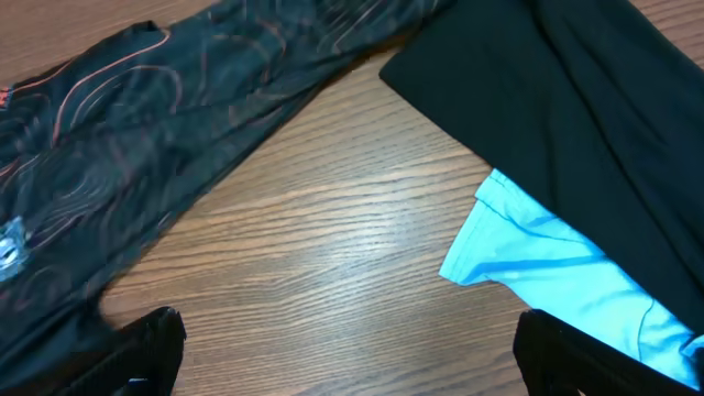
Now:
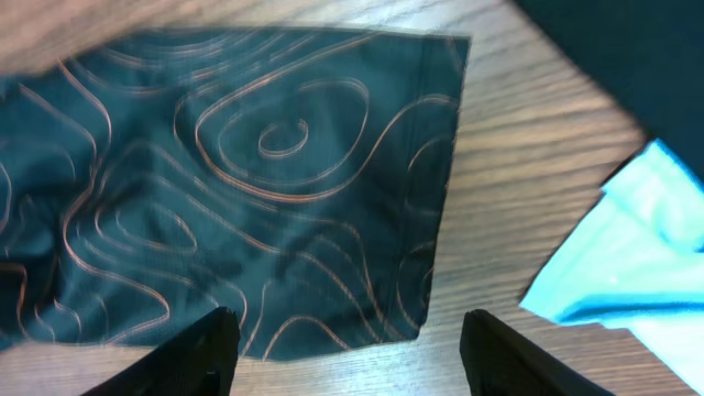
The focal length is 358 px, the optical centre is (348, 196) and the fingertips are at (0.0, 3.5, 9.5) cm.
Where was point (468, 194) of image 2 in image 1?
[400, 203]
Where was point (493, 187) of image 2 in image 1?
[414, 199]
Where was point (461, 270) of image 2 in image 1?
[400, 252]
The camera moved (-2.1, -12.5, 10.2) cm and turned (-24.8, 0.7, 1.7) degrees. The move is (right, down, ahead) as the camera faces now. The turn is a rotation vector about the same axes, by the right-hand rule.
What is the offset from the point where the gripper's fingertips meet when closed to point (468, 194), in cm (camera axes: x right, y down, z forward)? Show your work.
Match in image 1: (400, 203)
Lens distortion: small
Without the rotation = (400, 203) rotated by (24.8, -0.7, -1.7) degrees = (398, 37)
Shift in y = 37 - 194 = -157 px
Pixels from centre = 37 - 196 = -159 px
Depth = (focal length * move down - pixels from centre * move ahead) / shift = (358 * (-12.5) - (-159) * 10.2) / (-157) = (-4475 - (-1621.8)) / (-157) = -2853.2 / (-157) = 18.2 cm
Right of the camera = (x - centre x) * depth / focal length = (468 - 348) * 18.2 / 358 = 6.1 cm
Down from the camera = (y - centre y) * depth / focal length = (194 - 196) * 18.2 / 358 = -0.1 cm
Offset = (right, down, depth) - fingertips = (6.1, -0.1, 18.2) - (0.0, 3.5, 9.5) = (6.1, -3.6, 8.7) cm
Between the fingers? no
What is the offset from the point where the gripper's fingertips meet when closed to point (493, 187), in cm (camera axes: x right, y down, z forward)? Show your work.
Match in image 1: (414, 199)
Lens distortion: small
Without the rotation = (414, 199) rotated by (24.8, -0.7, -1.7) degrees = (413, 32)
Shift in y = 32 - 187 = -155 px
Pixels from centre = 32 - 196 = -164 px
Depth = (focal length * move down - pixels from centre * move ahead) / shift = (358 * (-12.5) - (-164) * 10.2) / (-155) = (-4475 - (-1672.8)) / (-155) = -2802.2 / (-155) = 18.1 cm
Right of the camera = (x - centre x) * depth / focal length = (493 - 348) * 18.1 / 358 = 7.3 cm
Down from the camera = (y - centre y) * depth / focal length = (187 - 196) * 18.1 / 358 = -0.5 cm
Offset = (right, down, depth) - fingertips = (7.3, -0.5, 18.1) - (0.0, 3.5, 9.5) = (7.3, -4.0, 8.6) cm
Between the fingers? no
